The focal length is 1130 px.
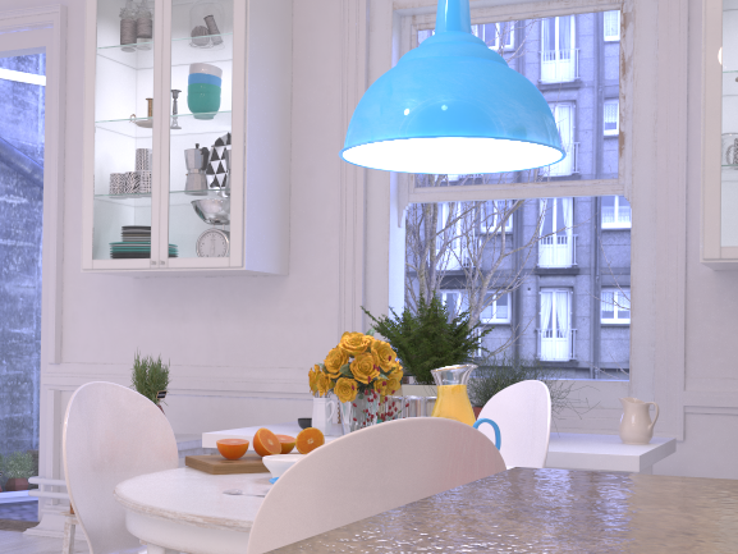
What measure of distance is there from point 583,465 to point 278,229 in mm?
1979

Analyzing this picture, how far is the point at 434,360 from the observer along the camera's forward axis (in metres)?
4.02

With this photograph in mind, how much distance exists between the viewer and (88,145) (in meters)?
4.98

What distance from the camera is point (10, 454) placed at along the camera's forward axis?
6328 millimetres

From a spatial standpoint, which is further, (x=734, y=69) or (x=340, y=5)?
(x=340, y=5)

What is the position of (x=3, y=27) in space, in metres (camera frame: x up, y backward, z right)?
(1.24, -5.70, -1.82)

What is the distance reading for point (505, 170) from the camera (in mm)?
3084

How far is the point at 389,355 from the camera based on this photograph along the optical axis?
2720mm

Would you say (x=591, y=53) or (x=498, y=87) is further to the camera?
(x=591, y=53)

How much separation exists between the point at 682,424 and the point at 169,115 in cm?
244

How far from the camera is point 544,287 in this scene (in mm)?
7952

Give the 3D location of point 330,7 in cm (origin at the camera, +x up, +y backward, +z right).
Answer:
(117, -499, -17)

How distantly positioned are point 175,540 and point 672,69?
3037mm

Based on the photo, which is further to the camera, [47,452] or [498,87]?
[47,452]

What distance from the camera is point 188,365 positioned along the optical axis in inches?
204

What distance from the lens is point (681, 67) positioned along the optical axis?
4.37 metres

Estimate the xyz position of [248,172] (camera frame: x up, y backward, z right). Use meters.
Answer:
(0.43, -4.68, -0.49)

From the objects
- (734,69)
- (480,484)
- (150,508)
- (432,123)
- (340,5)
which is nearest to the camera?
(480,484)

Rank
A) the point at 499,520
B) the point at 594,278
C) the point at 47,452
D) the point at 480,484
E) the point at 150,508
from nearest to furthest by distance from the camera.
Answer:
the point at 499,520 < the point at 480,484 < the point at 150,508 < the point at 47,452 < the point at 594,278

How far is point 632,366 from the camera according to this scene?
174 inches

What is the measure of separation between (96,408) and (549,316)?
18.4ft

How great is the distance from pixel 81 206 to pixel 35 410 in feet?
5.10

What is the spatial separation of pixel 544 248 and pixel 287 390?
3.49m
